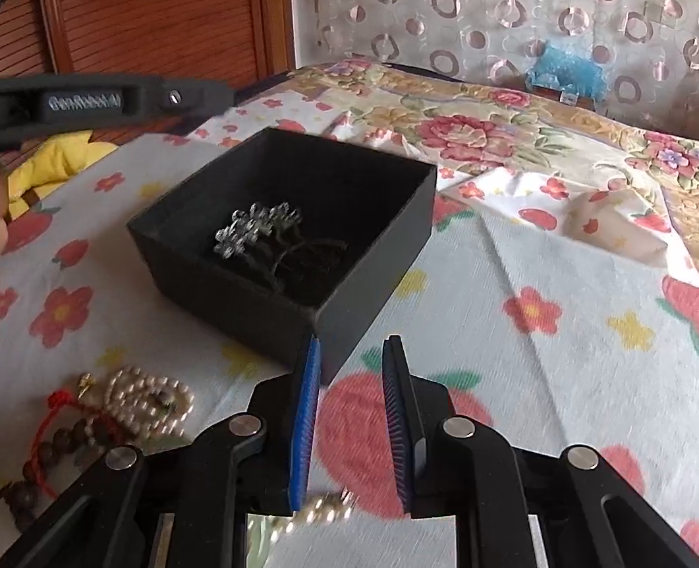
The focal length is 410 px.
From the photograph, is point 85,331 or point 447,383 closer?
point 447,383

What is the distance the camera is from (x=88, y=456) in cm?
15.6

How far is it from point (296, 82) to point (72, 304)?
111.3 cm

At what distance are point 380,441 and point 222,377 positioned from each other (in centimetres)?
8.5

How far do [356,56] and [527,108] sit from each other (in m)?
1.250

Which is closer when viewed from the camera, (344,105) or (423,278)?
(423,278)

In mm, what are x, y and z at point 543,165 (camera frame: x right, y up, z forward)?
(470, 279, 872)

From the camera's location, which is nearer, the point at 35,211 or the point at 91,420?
the point at 91,420

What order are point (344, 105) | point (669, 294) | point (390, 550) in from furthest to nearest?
point (344, 105)
point (669, 294)
point (390, 550)

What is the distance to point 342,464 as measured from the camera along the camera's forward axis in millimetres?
164

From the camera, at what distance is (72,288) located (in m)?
0.243

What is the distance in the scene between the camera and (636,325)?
0.658 feet

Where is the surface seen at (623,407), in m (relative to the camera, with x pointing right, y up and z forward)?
(0.139, -0.067, 0.167)

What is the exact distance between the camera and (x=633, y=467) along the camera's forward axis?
0.472 feet

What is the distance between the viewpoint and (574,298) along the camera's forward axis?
0.220 m

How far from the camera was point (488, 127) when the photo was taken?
3.351 ft

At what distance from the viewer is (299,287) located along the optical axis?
0.228 m

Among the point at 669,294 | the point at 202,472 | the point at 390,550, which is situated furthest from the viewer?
the point at 669,294

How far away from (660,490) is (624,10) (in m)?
1.995

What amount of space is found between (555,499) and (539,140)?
1.097 m

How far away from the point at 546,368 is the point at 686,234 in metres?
0.825

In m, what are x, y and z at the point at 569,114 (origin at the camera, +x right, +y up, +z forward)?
(0.679, 0.505, 1.036)

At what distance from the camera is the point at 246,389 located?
0.191 metres
